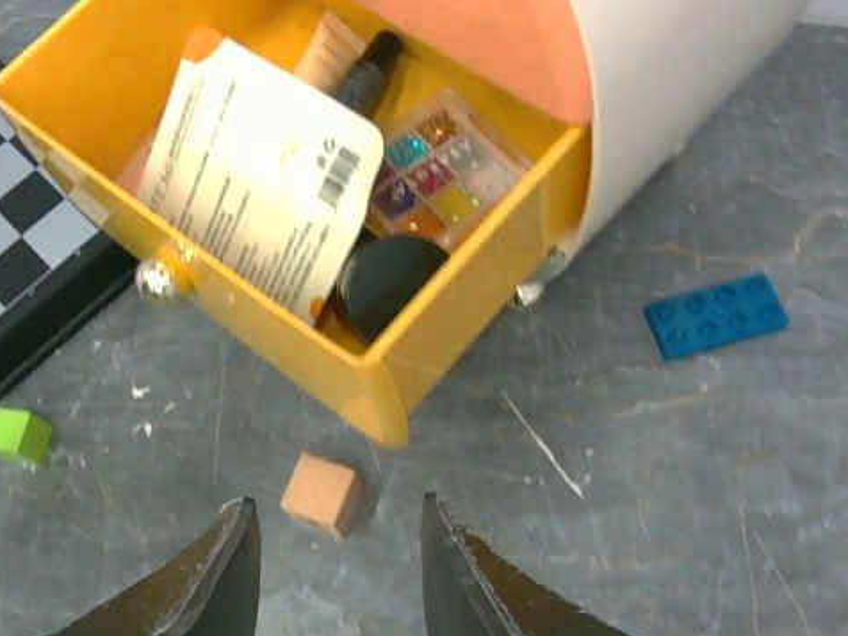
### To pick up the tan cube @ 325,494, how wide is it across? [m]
0.037 m

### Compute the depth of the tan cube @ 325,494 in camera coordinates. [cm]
38.0 cm

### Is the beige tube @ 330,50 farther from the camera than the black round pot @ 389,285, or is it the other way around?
the beige tube

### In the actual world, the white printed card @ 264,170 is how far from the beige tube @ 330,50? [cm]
9.8 cm

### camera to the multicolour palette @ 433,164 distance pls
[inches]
13.5 in

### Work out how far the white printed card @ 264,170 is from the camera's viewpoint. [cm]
31.3 cm

